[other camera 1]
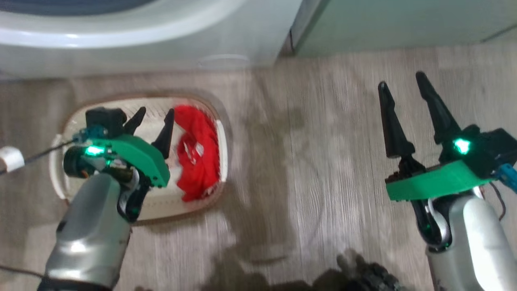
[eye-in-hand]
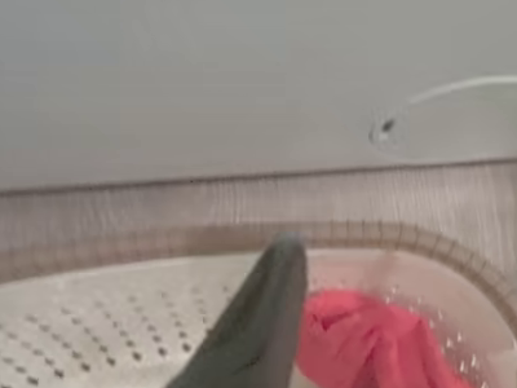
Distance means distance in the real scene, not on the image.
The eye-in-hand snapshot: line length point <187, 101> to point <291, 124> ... 5.3 cm
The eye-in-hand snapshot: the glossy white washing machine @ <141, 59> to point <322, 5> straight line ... 7.3 cm
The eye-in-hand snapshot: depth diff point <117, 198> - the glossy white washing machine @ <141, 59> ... 16.7 cm
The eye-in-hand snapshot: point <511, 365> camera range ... 24.8 cm
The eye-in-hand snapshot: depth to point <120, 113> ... 30.2 cm
